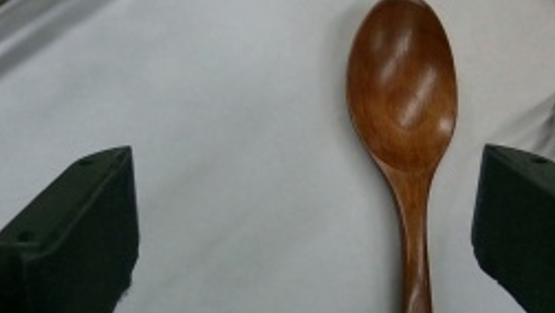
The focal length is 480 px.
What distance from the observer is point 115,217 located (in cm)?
8.6

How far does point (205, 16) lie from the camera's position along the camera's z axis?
18.4cm

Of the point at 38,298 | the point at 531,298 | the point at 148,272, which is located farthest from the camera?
the point at 148,272

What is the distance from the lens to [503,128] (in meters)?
0.19

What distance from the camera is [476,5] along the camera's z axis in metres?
0.20

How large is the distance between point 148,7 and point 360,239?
0.389 feet

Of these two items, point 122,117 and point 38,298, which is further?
point 122,117

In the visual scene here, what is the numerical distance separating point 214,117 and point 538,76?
132 millimetres

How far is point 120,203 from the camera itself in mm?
88

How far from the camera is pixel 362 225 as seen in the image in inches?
6.87

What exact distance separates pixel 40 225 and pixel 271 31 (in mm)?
135

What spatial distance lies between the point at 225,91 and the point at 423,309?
0.10 metres

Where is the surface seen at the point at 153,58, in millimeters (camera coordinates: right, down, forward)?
(-47, -37, 179)

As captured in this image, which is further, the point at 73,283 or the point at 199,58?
the point at 199,58

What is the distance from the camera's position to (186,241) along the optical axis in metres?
0.17

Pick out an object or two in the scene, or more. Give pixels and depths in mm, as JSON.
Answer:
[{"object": "desk", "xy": [243, 98], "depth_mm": 179}]

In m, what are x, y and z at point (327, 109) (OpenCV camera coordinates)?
(0.019, -0.018, 0.182)

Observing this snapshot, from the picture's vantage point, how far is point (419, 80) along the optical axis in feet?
0.55
